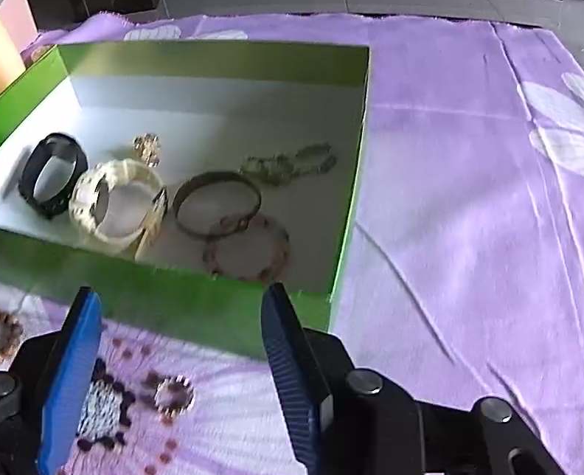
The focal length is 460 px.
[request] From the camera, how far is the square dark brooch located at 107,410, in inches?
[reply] 8.5in.
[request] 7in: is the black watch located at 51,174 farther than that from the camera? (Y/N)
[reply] Y.
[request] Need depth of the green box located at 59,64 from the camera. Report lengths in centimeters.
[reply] 35.0cm.
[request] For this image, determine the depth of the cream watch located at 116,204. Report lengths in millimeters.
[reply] 309mm.
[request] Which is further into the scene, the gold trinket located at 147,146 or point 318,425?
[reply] The gold trinket located at 147,146.
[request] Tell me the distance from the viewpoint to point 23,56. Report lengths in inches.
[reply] 19.4in.
